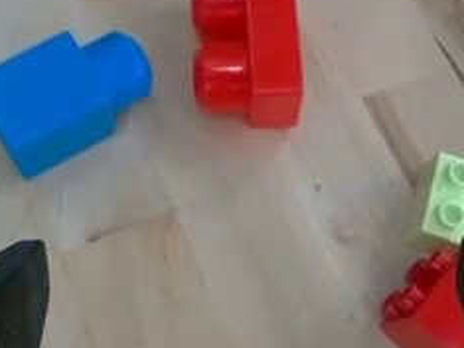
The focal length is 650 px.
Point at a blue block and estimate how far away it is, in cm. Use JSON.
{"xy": [56, 91], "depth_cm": 21.6}
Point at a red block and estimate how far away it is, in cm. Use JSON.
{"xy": [247, 62], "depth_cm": 22.9}
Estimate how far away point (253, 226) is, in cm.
23.8
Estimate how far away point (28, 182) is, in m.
0.236
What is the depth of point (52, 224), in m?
0.232
